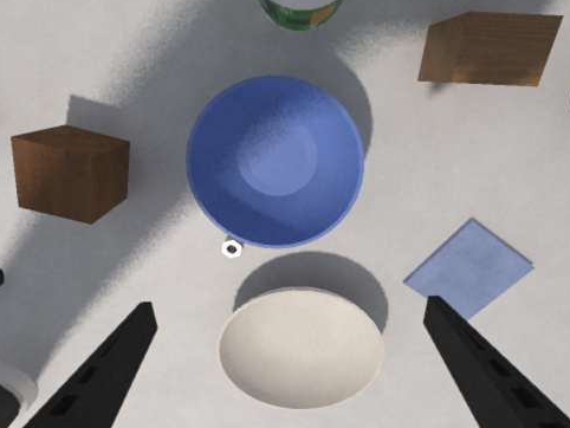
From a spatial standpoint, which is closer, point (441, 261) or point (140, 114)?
point (140, 114)

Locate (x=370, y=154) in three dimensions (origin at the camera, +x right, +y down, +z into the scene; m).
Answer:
(0.069, -0.048, 0.242)

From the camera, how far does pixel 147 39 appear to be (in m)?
0.211

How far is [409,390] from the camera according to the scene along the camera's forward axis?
1.179 ft

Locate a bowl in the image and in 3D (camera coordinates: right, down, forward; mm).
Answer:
[274, 162], at (-8, -42, 243)

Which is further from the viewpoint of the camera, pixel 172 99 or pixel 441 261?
pixel 441 261

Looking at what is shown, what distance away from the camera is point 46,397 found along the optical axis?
38.2cm

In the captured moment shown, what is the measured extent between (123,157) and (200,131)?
8.1 cm

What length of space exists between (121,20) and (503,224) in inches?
13.46

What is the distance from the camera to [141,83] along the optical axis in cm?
22.3

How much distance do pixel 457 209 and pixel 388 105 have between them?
11.0cm

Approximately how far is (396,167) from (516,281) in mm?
165

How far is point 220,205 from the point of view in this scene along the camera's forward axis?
0.233 m

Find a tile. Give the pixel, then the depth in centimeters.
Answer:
(468,270), 28.1 centimeters

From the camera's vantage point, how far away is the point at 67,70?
22.0 centimetres

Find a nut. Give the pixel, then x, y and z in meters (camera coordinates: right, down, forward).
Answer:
[231,251], at (-0.050, 0.034, 0.279)

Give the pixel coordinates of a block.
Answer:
(488, 49)

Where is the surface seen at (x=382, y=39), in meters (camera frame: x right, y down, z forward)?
(0.068, -0.121, 0.209)

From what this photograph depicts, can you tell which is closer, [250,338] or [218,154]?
[218,154]

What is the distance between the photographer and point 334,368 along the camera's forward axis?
12.84 inches

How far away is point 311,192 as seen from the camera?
247 mm
